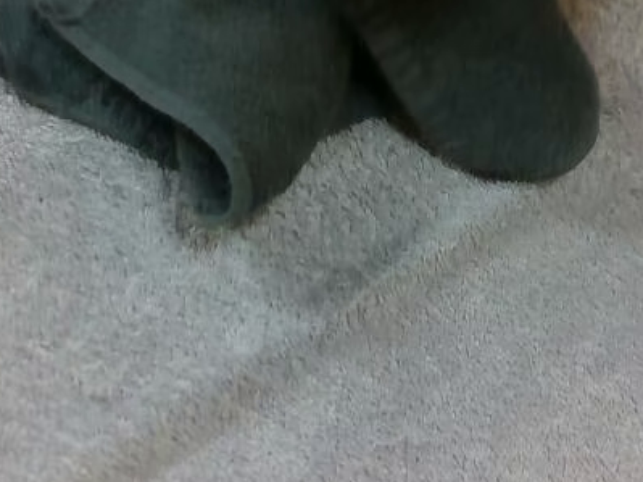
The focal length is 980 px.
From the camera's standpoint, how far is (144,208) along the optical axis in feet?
1.110

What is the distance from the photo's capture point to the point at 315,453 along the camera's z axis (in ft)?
1.042

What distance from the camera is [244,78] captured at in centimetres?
33.6

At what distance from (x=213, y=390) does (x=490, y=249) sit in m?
0.115

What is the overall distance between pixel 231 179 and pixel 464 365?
0.337ft

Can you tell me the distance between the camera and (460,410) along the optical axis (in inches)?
13.13

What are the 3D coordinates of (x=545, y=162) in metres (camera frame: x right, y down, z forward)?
(0.088, -0.031, 0.378)

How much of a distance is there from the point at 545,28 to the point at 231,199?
147 millimetres

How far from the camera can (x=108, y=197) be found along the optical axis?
337 millimetres

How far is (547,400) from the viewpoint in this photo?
342mm

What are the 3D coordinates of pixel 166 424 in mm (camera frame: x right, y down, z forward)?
(-48, 57, 312)

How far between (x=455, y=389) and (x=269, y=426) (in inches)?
2.58

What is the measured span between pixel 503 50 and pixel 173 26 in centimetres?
12.3

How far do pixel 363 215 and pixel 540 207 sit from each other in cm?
7.2

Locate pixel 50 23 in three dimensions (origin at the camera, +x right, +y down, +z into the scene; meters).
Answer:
(-0.092, -0.074, 0.346)

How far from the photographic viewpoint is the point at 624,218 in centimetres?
37.9

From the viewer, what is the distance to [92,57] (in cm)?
34.0

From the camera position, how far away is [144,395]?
0.314 metres
